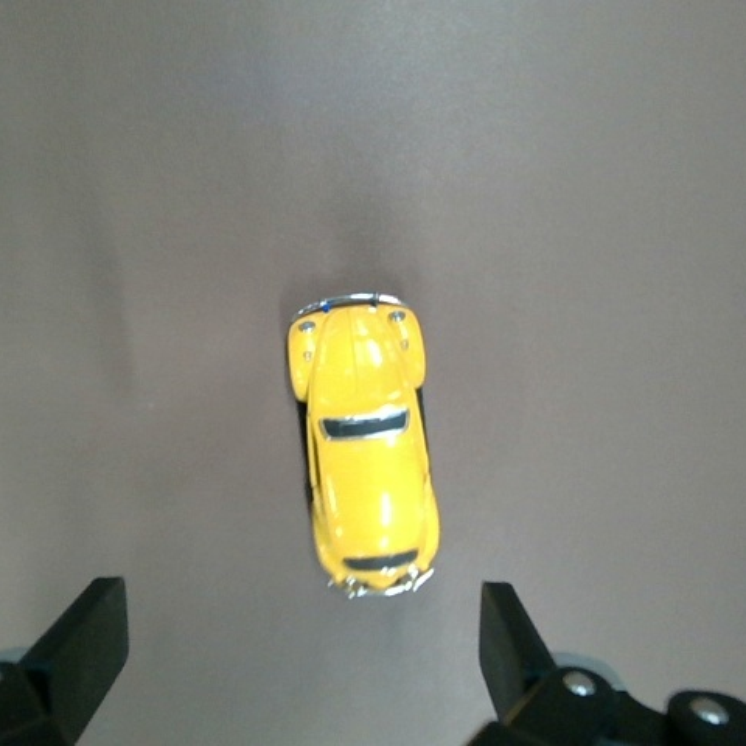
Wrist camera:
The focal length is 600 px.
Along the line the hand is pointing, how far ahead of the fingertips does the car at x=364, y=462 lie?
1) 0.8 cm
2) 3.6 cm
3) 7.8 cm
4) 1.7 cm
2)

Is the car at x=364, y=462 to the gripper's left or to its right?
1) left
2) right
2)

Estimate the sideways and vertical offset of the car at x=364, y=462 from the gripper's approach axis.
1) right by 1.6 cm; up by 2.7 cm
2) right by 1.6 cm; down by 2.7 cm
1)

